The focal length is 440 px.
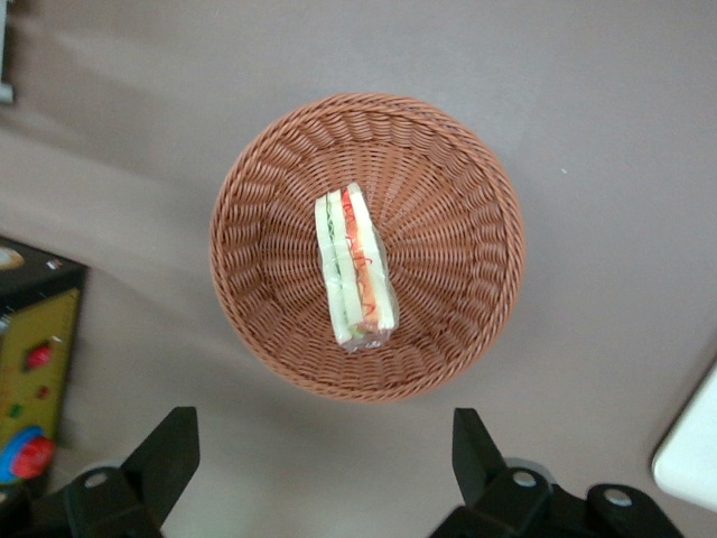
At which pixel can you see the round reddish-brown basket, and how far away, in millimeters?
(258,202), 432 millimeters

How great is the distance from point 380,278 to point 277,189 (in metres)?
0.154

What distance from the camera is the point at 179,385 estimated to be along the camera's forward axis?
511mm

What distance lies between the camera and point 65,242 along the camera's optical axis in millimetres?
474

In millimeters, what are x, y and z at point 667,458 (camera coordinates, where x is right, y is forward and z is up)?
(348, 493, -210)

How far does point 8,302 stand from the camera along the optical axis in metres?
0.376

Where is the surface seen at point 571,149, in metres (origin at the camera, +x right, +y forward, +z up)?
(0.204, 0.420, 0.122)

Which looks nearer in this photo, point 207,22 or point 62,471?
point 207,22

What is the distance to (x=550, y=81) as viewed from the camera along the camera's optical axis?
1.333ft

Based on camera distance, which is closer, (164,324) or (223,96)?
(223,96)

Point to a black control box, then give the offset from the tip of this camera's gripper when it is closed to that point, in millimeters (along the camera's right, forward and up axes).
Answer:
(35,370), offset (-321, 277, -45)

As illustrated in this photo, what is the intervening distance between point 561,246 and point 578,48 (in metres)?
0.185

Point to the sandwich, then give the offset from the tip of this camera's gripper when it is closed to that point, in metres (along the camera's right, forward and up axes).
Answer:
[356, 269], offset (0.008, 0.203, 0.057)

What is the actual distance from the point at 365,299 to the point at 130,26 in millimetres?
349

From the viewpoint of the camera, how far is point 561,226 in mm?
439

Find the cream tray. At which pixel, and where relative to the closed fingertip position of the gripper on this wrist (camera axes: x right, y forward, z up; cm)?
[689, 460], offset (38.5, 32.9, -15.8)

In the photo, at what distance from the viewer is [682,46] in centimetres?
39.4

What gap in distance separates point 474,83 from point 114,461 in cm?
60.4

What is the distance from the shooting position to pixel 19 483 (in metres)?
0.464

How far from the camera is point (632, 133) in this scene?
414 mm
